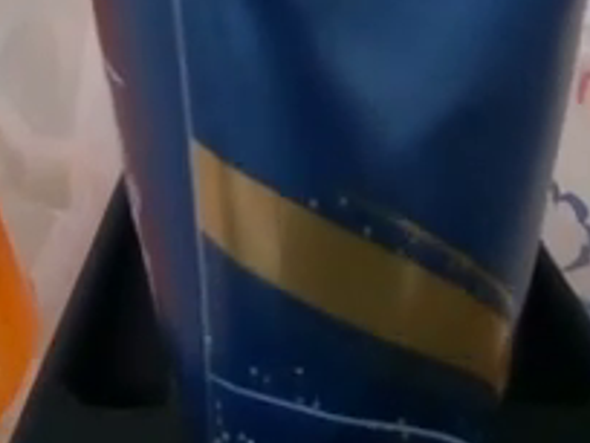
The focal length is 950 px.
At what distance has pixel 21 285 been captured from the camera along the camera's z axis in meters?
0.168

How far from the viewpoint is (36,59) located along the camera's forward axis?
23.7 cm

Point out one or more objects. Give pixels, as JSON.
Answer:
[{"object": "blue pouch", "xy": [322, 73]}]

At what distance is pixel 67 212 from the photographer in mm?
235

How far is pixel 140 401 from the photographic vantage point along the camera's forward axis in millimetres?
82

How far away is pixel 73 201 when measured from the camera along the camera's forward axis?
23.8 centimetres

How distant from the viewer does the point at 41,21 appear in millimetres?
232

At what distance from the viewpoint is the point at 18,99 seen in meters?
0.239
